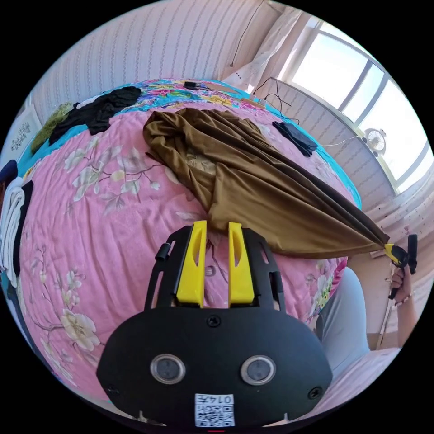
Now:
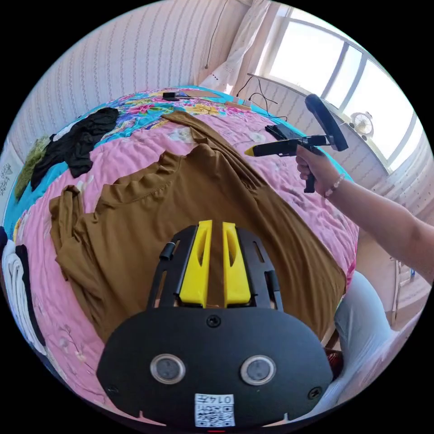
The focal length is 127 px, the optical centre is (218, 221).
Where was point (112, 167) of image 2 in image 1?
[125, 128]
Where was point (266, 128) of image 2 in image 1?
[274, 123]
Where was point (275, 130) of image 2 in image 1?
[281, 127]
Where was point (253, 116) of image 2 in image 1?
[265, 113]
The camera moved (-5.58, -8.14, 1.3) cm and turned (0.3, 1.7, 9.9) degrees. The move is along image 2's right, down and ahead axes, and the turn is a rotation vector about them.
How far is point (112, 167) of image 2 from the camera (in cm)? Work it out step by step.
In image 1: (125, 128)
Lens distortion: too large to triangulate
Depth ≈ 23.0 cm
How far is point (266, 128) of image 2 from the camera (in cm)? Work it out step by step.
In image 1: (274, 123)
Lens distortion: too large to triangulate
Depth ≈ 48.5 cm
